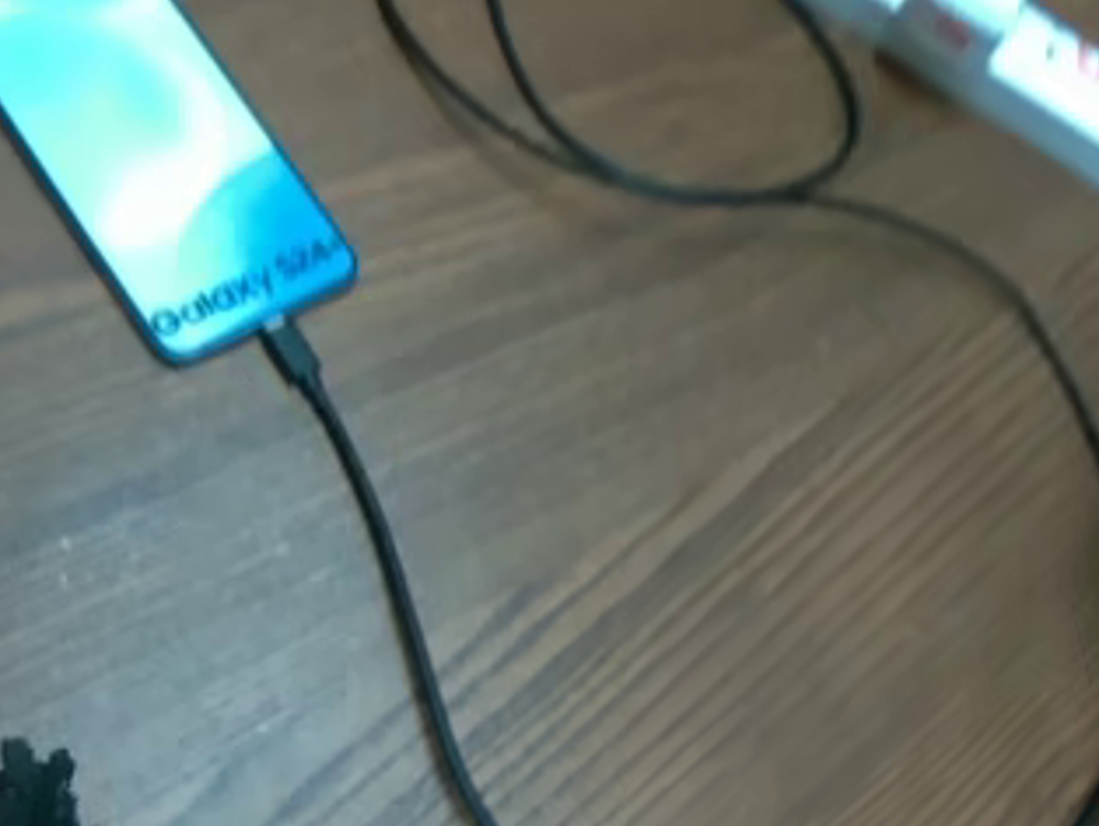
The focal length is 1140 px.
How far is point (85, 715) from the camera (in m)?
0.321
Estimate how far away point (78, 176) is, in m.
0.375
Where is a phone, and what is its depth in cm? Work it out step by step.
Location: (211, 236)
Endpoints: (55, 199), (229, 81)
Size in pixels = √((229 − 55)² + (199 − 81)²) = 210 px
Physical size ≈ 7.4 cm
Distance = focal length × physical size / size in pixels = 1140 × 7.4 / 210 = 40.2 cm
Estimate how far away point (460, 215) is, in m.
0.430
